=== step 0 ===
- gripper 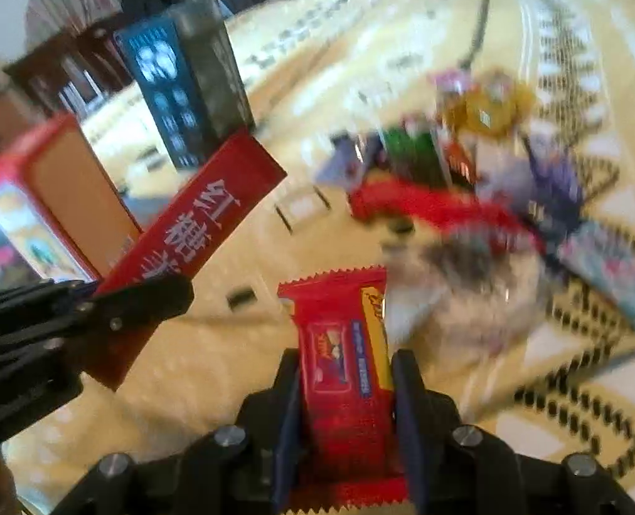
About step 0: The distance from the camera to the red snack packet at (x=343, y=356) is 105 mm.
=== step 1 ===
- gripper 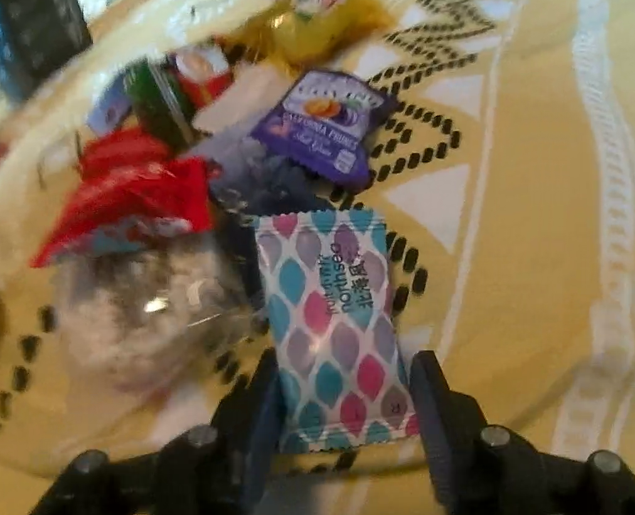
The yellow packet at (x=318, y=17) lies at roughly 194 mm from the camera.
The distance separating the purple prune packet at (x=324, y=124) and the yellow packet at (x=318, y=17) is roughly 98 mm.
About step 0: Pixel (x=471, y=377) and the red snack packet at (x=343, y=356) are 99 mm apart.
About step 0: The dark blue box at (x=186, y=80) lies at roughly 347 mm from the camera.
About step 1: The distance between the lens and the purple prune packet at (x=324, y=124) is 150 mm.
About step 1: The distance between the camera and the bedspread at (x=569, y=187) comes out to 136 mm.
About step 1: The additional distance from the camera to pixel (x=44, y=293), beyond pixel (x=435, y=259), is 29 mm.
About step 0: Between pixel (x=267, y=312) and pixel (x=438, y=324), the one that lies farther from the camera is pixel (x=267, y=312).
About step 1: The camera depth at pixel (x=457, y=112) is 169 mm.
